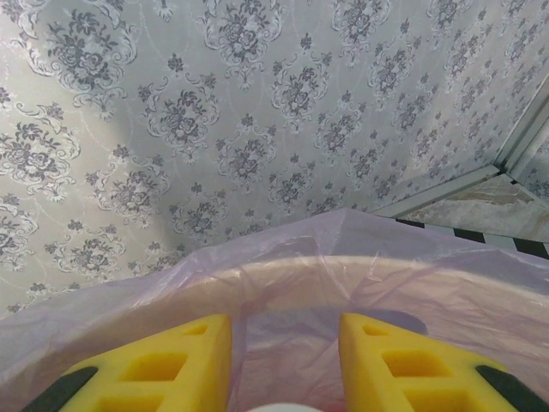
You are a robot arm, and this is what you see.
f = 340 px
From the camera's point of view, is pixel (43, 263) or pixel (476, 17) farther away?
pixel (476, 17)
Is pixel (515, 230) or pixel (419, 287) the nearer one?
pixel (419, 287)
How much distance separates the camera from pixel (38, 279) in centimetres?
32.8
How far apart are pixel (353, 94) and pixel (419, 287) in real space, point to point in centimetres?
29.4
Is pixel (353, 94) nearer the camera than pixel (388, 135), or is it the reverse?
pixel (353, 94)
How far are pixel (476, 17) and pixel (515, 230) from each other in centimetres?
32.3
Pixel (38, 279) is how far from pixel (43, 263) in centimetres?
2.4
